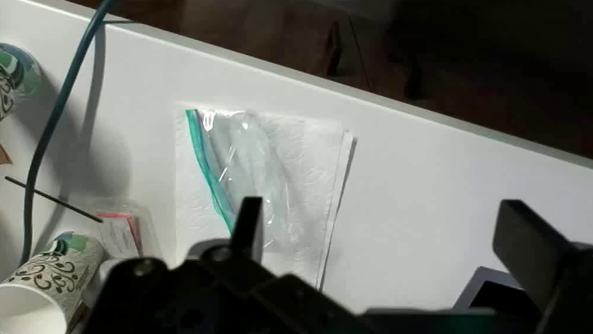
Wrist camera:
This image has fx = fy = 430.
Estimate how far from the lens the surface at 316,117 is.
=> Roughly 45.0cm from the viewpoint.
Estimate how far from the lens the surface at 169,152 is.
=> Roughly 47.6cm from the viewpoint.
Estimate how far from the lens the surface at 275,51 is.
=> Roughly 126.9cm from the viewpoint.
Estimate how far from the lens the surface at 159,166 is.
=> Roughly 48.5cm from the viewpoint.
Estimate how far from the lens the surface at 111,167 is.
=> Roughly 49.0cm from the viewpoint.
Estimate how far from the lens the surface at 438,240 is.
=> Roughly 50.9cm from the viewpoint.
